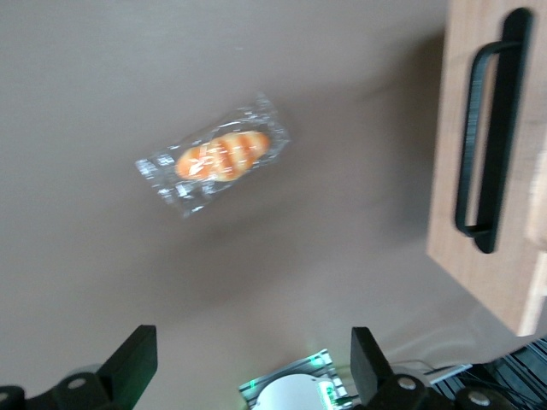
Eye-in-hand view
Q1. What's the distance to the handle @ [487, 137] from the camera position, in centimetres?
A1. 28.8cm

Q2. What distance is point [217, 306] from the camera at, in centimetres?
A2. 57.9cm

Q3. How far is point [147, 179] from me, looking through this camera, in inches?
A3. 18.7in

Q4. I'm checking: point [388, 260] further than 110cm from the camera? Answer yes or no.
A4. no

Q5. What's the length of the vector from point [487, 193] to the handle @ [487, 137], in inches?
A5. 2.0in

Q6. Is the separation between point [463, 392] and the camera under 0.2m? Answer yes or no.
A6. yes

